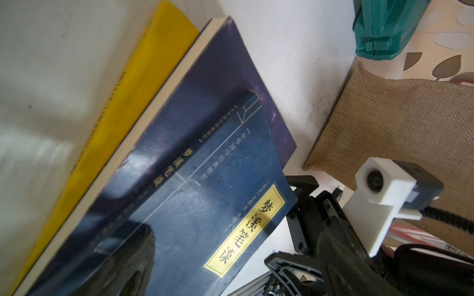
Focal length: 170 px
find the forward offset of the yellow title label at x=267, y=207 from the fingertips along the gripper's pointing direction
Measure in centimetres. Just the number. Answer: 5.8
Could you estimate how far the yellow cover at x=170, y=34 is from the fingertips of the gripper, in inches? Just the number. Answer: 4.3
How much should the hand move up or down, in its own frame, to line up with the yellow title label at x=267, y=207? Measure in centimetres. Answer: 3.4 down
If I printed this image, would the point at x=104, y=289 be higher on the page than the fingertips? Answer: no
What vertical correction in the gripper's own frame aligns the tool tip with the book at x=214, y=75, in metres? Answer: 0.080 up
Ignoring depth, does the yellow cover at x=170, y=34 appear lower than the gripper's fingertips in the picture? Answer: no
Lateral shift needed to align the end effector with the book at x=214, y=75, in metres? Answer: 0.012 left
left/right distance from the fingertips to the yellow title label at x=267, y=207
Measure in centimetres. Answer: 3.1 right
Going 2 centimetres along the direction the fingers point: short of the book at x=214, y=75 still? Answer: yes
